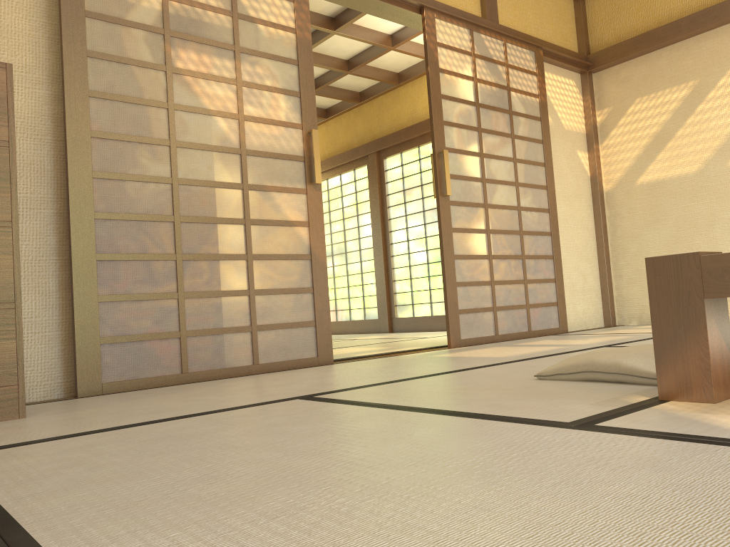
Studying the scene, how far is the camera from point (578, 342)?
3.68 metres

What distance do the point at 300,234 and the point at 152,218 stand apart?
0.81 m

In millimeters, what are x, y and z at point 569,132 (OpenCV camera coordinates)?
(1740, -1195, 5366)

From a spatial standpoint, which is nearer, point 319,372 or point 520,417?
point 520,417

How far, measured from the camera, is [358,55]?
6771 mm

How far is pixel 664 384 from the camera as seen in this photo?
1.53 metres

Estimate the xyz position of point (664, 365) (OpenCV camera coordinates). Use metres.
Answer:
(0.72, 0.22, 1.53)

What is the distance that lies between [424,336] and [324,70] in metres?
3.30

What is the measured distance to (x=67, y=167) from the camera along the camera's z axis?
268cm

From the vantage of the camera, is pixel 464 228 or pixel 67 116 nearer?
pixel 67 116

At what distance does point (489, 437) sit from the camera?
1.25 meters

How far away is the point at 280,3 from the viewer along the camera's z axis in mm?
3467

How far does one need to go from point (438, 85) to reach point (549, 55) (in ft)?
4.85

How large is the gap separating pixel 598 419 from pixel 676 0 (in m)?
4.80

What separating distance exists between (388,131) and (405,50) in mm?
1307

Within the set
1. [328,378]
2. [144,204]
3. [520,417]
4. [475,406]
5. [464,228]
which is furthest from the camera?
[464,228]

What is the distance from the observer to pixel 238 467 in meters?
1.15

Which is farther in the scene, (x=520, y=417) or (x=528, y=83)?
(x=528, y=83)

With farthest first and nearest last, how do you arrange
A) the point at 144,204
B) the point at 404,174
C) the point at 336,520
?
the point at 404,174
the point at 144,204
the point at 336,520

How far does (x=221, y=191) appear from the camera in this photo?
3.13 m

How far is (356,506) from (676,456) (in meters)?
0.53

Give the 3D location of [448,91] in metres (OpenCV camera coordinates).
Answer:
(0.57, -1.23, 4.28)

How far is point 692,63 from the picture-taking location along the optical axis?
4925mm
